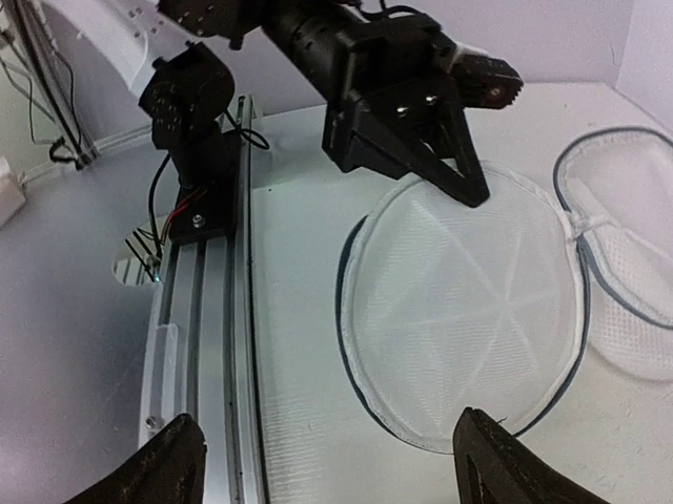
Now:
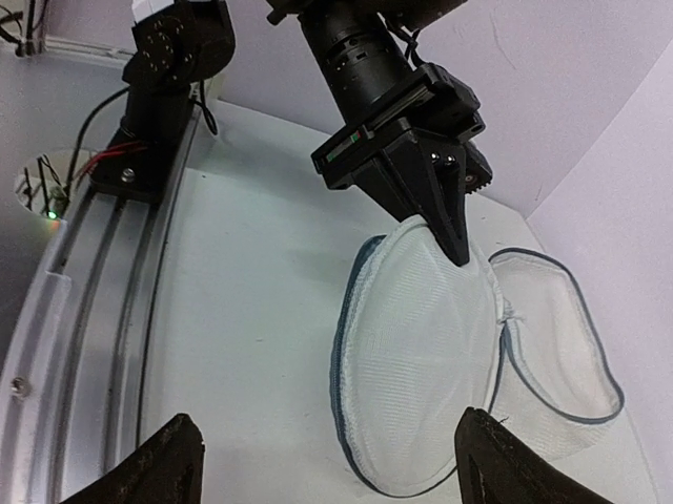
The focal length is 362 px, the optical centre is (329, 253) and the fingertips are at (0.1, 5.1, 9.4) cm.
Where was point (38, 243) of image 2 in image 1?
[145, 307]
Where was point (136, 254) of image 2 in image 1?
[225, 284]
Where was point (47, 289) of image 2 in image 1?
[160, 340]
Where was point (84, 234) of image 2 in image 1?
[179, 285]
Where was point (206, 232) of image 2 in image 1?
[285, 238]
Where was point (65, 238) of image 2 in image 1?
[165, 294]
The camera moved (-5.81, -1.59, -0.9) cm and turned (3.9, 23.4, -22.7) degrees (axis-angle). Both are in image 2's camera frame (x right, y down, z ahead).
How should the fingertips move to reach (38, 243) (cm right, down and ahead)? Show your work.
In image 1: (145, 307)
Lens distortion: too large to triangulate
Depth by eye ≈ 21.1 cm
Right of the camera ≈ -21.9 cm
Down from the camera ≈ -0.8 cm
Offset = (right, down, depth) - fingertips = (-21.9, -0.8, 21.1) - (0.1, 5.1, 9.4) = (-22.0, -5.9, 11.7) cm
Would closing now pinch that exact spot? no
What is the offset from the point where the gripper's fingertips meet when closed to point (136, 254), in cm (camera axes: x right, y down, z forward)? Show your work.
In image 1: (225, 284)
Lens distortion: too large to triangulate
Depth by eye ≈ 24.7 cm
Right of the camera ≈ -14.6 cm
Down from the camera ≈ 0.1 cm
Offset = (right, down, depth) - fingertips = (-14.6, 0.1, 24.7) - (0.1, 5.1, 9.4) = (-14.7, -5.0, 15.3) cm
Would closing now pinch that exact spot? no
